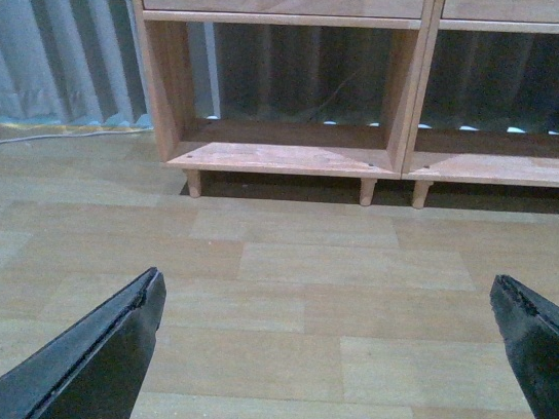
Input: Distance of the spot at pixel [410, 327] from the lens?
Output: 0.741 metres
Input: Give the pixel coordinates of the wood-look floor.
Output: [301, 288]
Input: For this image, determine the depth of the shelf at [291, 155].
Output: 1.073 metres
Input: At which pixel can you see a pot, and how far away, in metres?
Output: I can't tell, because I don't see any pot.
